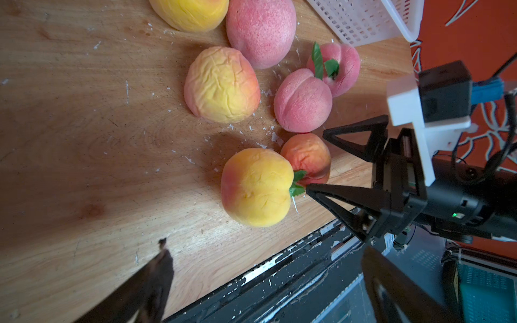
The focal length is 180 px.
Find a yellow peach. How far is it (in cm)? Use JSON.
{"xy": [257, 172], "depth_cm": 16.4}
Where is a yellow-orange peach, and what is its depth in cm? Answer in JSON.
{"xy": [306, 151], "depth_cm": 21.0}
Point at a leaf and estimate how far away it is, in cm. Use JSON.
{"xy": [316, 52], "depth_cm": 21.9}
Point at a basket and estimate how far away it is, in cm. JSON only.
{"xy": [363, 21], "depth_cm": 29.0}
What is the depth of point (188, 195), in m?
0.20
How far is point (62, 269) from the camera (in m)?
0.14
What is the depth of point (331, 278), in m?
0.30
